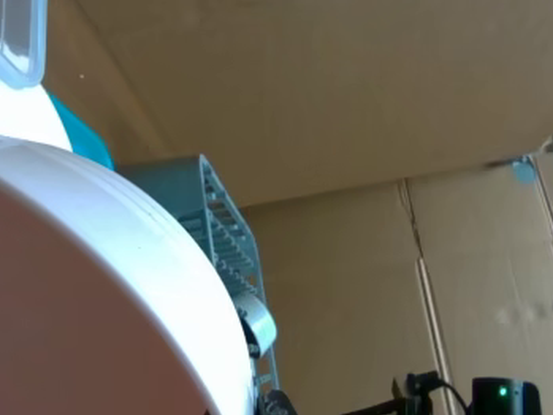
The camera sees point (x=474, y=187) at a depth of 1.247 m.
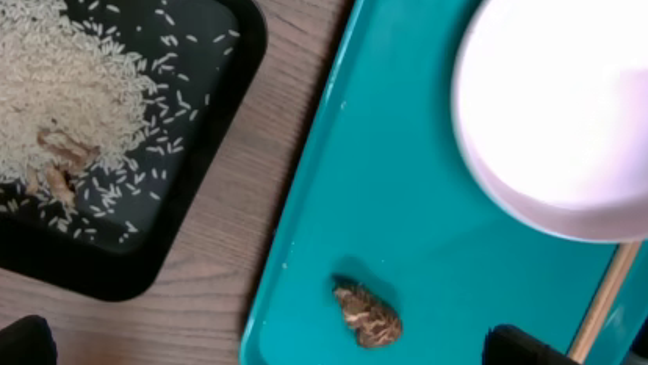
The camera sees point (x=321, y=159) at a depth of 0.321 m.
